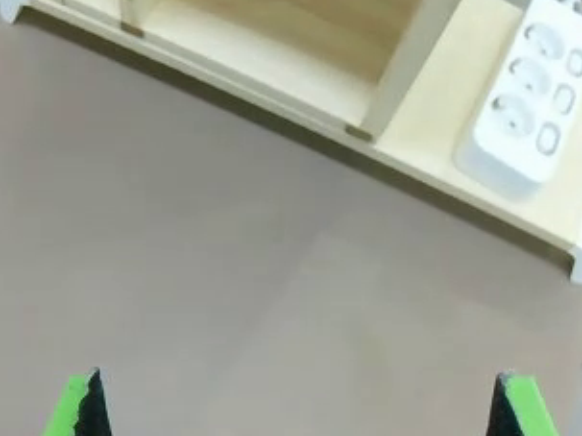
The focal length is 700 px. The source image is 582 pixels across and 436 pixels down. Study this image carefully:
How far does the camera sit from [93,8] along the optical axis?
0.508 metres

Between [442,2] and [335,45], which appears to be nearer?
[442,2]

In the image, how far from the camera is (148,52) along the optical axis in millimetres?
528

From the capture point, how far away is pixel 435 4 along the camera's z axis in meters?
0.357

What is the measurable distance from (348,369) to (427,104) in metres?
0.214

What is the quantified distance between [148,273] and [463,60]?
307 millimetres

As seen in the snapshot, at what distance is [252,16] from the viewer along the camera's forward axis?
0.520 m

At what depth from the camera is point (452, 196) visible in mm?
572

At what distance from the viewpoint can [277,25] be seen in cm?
52.0

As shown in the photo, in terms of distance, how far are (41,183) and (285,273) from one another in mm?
205

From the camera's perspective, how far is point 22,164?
527 millimetres

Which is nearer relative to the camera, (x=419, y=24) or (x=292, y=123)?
(x=419, y=24)

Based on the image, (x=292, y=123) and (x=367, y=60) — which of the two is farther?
(x=292, y=123)

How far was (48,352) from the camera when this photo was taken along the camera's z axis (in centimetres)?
48.3

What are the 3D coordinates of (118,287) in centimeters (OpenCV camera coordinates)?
(-12.9, 5.2, 50.7)

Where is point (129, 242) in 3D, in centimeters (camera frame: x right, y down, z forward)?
(-12.2, 1.9, 51.9)

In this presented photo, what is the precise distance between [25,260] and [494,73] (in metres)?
0.402

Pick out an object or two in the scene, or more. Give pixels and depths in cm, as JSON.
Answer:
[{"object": "white power strip", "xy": [529, 96], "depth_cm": 50.7}]
